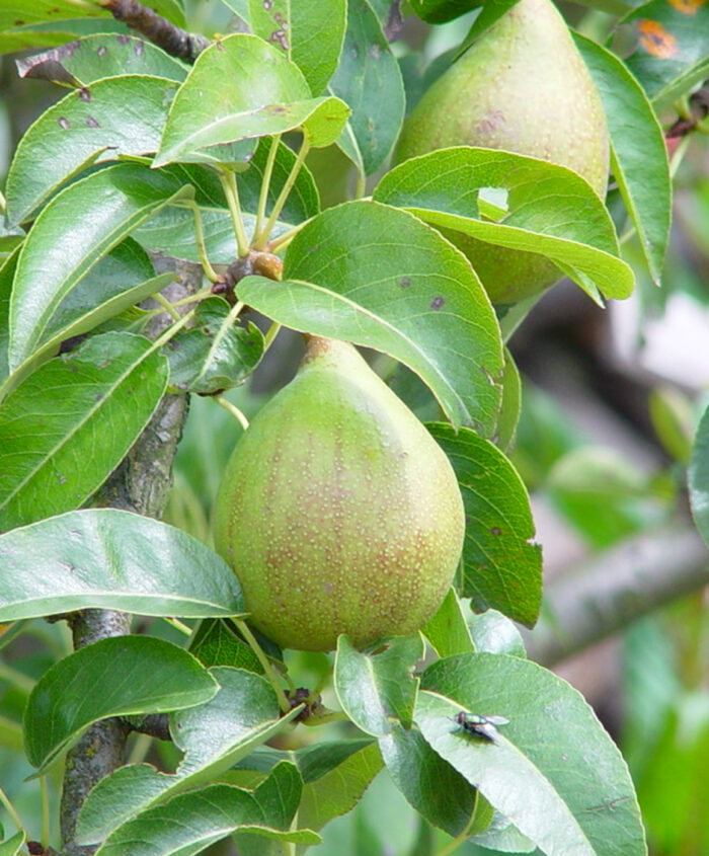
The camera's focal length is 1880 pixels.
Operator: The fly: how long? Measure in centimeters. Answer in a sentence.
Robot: It's 1 centimeter long.
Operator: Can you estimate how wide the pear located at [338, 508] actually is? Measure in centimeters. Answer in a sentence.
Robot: It's about 5 centimeters across.
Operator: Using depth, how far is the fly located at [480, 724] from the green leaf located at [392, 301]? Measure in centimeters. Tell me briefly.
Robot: Best guess: 9 centimeters.
